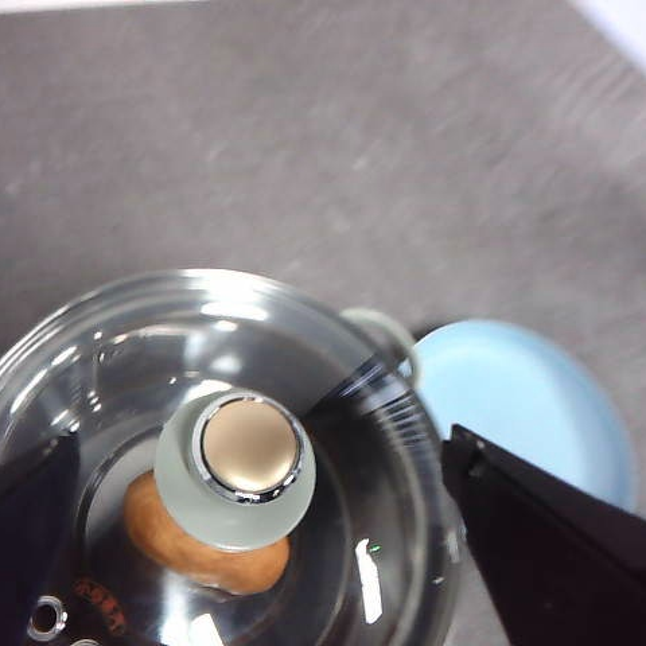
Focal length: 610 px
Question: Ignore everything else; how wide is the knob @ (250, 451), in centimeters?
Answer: 6.7

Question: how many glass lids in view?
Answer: Just one

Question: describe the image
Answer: A glass lid with a pale green and gold knob sits over a brown oval item on a grey surface, with a light blue round object to the right and black gripper fingers at the edges.

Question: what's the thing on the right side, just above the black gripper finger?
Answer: It's a round, light blue object that looks like a plate or shallow dish.

